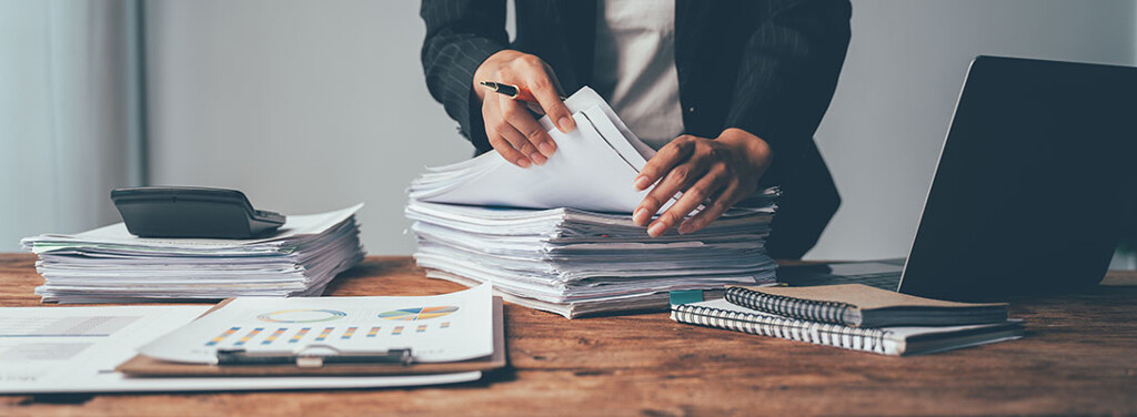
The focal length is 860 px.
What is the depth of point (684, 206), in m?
0.696
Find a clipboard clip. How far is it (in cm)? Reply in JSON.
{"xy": [315, 358], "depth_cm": 47.2}
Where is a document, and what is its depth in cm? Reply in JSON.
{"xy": [336, 326], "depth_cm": 56.8}
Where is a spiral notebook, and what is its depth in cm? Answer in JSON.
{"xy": [842, 333], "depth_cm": 55.3}
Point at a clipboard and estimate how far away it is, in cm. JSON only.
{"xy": [323, 368], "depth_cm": 47.1}
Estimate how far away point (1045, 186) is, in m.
0.707
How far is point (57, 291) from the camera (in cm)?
70.7
